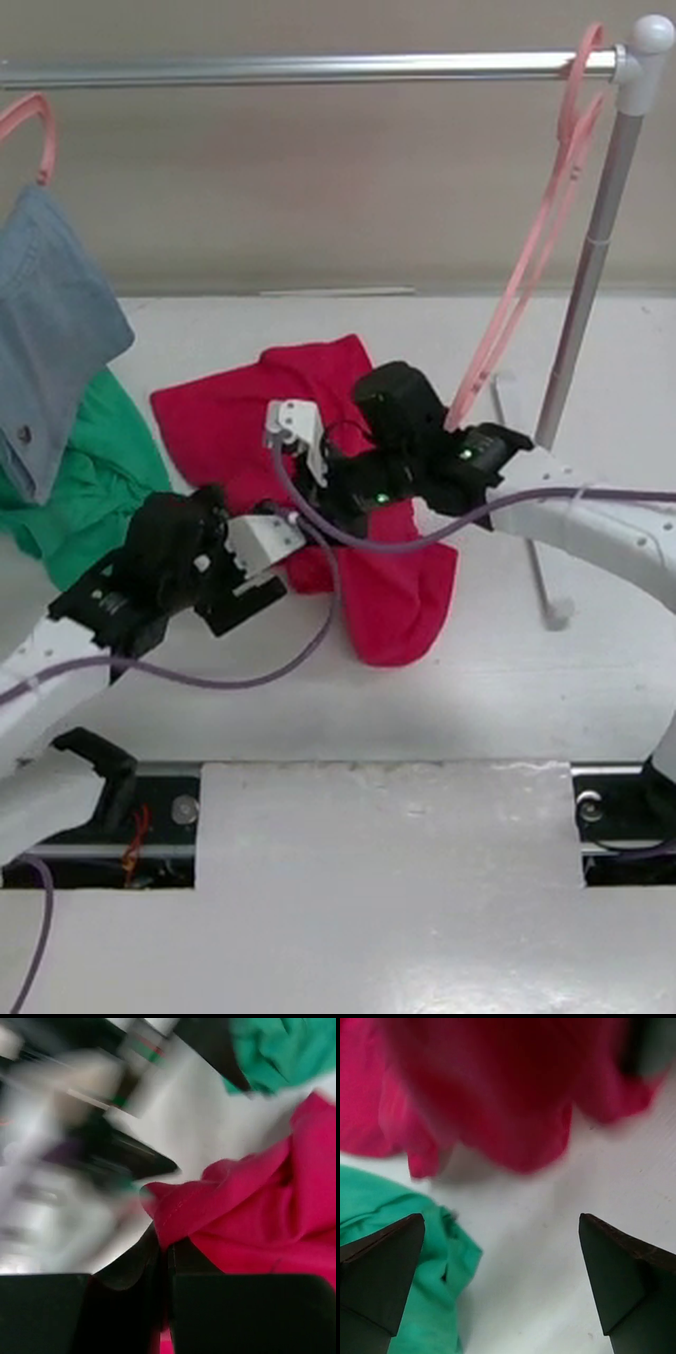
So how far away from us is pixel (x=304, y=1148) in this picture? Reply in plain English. The depth is 23.4 centimeters.
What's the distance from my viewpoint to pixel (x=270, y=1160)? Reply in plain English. Somewhere near 22.0 centimeters.
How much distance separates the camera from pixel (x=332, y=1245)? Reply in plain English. About 23.4 centimeters from the camera.
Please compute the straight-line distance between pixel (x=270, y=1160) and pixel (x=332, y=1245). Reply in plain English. Roughly 9.6 centimeters.
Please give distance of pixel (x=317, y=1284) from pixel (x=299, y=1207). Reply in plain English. approx 20.9 centimeters
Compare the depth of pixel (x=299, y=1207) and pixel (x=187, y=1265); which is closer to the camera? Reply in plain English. I'd say pixel (x=187, y=1265).
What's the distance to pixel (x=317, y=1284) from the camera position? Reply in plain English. 3.3 centimeters, roughly.
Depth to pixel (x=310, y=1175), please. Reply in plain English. About 23.0 centimeters.
